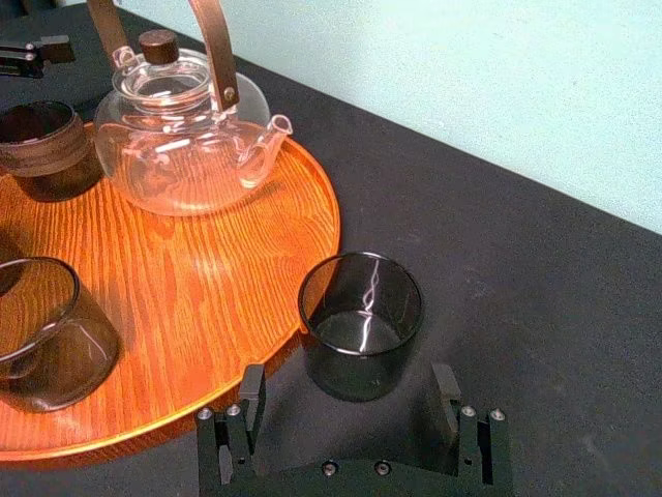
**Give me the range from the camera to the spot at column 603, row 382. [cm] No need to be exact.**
24 centimetres

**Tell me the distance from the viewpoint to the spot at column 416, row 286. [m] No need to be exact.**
0.22 metres

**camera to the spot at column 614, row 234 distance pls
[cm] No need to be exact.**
32 centimetres

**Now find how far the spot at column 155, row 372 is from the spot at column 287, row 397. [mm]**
81 millimetres

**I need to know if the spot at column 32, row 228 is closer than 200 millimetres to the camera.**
no

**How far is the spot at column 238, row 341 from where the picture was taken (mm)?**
256 millimetres

